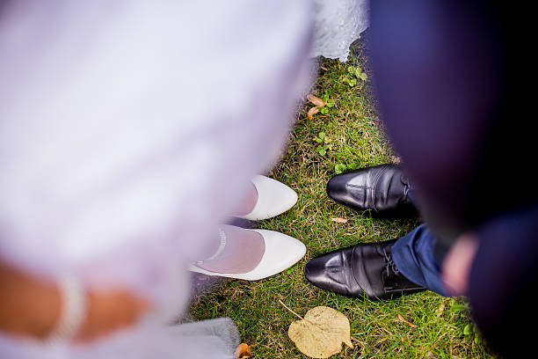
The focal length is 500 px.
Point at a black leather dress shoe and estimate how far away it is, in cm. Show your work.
Location: (360, 272)
Opposite edges: (304, 267), (425, 289)
Size in the image = √((425 - 304)² + (289 - 267)²) = 123 px
Actual size ≈ 23.7 cm
Depth = focal length × actual size / size in the image = 500 × 23.7 / 123 = 96.3 cm
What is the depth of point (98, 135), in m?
0.470
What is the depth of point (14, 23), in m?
0.474
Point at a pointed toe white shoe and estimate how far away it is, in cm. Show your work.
Location: (271, 257)
Opposite edges: (192, 271), (303, 245)
Size in the image = √((303 - 192)² + (271 - 245)²) = 114 px
Actual size ≈ 22.6 cm
Depth = focal length × actual size / size in the image = 500 × 22.6 / 114 = 99.1 cm
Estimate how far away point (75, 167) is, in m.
0.467
